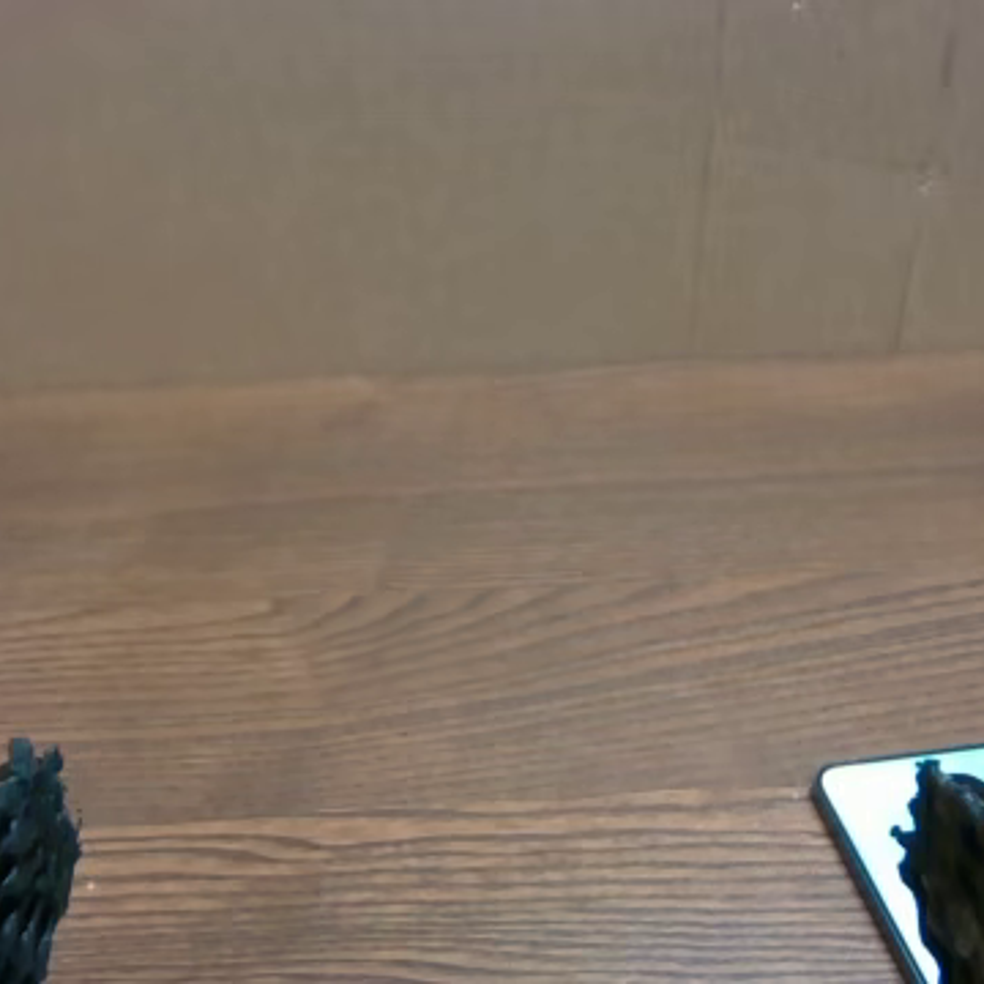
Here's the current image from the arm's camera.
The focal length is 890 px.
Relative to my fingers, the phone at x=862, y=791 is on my right.
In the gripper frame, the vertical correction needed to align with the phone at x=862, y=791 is 14.5 centimetres down.
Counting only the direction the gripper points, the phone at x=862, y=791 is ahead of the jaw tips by 14.9 centimetres.
